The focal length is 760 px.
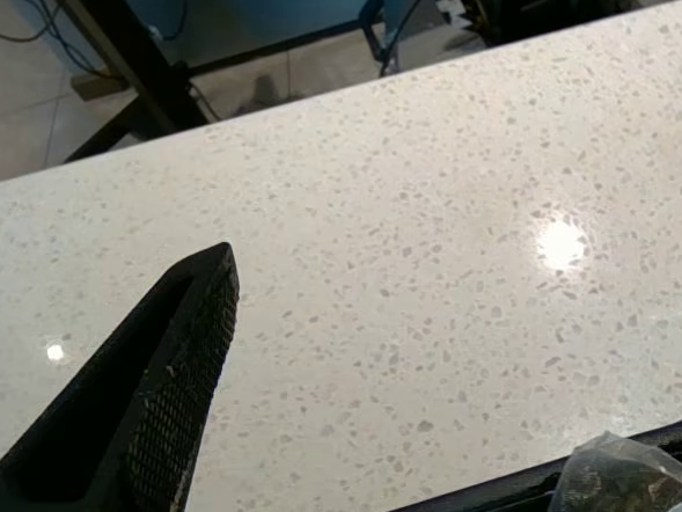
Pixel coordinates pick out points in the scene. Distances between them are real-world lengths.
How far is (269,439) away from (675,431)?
174 millimetres

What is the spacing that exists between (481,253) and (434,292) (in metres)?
0.025

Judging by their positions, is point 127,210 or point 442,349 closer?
point 442,349

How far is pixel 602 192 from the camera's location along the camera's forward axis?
293 millimetres

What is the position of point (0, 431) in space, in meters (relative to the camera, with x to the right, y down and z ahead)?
(-0.143, 0.075, 0.335)

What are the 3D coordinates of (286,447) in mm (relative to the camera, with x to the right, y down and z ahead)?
(-19, 72, 283)

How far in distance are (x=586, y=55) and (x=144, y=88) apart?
1072mm

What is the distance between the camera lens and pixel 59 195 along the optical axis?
1.321ft

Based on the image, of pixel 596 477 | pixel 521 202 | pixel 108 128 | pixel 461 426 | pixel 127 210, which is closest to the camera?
pixel 596 477

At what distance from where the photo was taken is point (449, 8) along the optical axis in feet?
4.225

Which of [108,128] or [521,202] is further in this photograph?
[108,128]

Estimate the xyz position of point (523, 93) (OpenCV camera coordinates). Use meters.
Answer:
(0.083, -0.073, 0.335)

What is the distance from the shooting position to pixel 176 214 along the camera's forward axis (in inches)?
14.45

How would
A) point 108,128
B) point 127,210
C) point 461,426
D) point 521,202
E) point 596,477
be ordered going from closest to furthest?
point 596,477, point 461,426, point 521,202, point 127,210, point 108,128

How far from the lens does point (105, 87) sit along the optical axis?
1.783m

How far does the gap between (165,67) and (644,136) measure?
112.0 centimetres

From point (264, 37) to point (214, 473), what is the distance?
147.0cm

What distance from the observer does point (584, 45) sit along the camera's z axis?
0.339m

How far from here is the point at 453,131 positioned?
0.337 meters

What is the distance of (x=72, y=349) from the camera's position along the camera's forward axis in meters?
0.345

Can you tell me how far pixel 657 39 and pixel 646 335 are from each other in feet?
0.482

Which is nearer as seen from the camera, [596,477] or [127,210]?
[596,477]

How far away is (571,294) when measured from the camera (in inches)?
10.83
